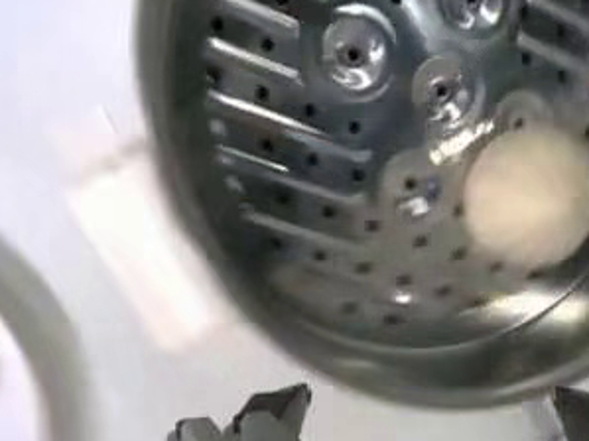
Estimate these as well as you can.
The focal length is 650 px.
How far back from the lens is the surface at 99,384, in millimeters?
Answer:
Approx. 467 mm
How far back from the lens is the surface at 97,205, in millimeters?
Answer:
Approx. 465 mm
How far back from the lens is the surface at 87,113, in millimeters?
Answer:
Approx. 462 mm
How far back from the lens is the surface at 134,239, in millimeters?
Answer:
Approx. 469 mm
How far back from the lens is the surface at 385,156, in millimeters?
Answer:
Approx. 348 mm
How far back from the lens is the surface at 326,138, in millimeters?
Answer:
Approx. 343 mm
